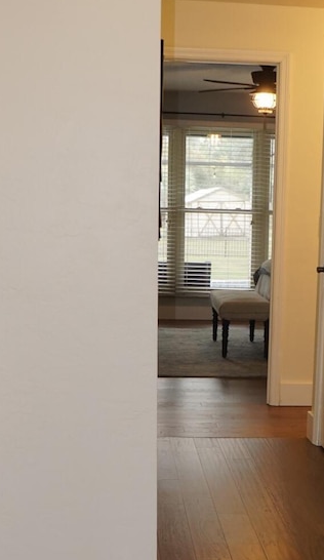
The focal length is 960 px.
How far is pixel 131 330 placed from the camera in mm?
2550

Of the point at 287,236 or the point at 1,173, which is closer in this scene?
the point at 1,173

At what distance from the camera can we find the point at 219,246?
440 inches

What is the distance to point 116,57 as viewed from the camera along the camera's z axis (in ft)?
8.15

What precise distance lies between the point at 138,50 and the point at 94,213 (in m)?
0.43

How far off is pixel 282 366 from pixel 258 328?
155 inches

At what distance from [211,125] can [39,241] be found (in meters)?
8.71

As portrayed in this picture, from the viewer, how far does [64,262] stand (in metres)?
2.53

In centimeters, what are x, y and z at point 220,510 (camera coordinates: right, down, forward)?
(25, 97, 400)

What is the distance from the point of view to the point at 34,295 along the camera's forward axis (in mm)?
2533

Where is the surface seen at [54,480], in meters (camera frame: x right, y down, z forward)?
(-0.29, 0.54, 2.57)

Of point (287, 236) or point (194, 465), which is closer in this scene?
point (194, 465)

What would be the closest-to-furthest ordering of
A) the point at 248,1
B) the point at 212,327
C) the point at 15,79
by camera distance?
1. the point at 15,79
2. the point at 248,1
3. the point at 212,327

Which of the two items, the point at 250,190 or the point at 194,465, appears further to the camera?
the point at 250,190

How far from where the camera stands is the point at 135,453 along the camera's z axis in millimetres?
2569

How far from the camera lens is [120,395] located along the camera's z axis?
101 inches

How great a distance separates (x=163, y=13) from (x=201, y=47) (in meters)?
0.30

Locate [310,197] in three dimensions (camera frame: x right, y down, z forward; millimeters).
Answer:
(942, -523, 6100)

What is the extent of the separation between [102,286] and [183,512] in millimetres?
1738

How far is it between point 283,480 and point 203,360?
11.4 feet

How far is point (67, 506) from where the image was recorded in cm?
257

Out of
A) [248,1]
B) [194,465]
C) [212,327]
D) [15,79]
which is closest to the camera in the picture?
[15,79]

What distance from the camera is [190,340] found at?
361 inches
